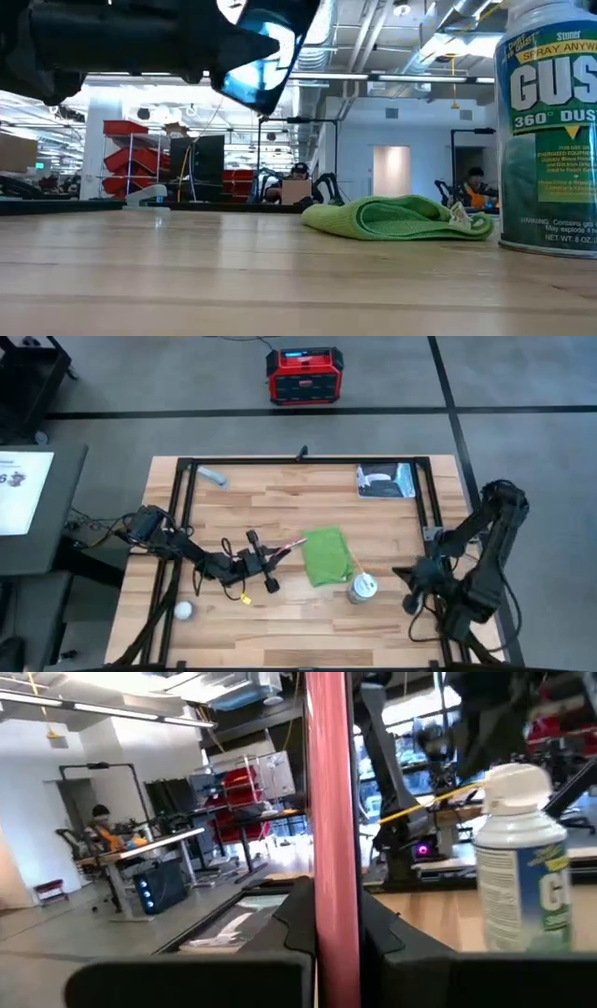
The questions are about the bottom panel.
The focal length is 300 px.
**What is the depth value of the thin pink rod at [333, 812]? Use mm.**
69

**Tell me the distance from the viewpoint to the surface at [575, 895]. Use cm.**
42.9

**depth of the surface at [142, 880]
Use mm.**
3494

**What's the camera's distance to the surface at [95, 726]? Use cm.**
444.8

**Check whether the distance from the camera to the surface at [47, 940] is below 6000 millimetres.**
Yes.

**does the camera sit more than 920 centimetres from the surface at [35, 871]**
No.

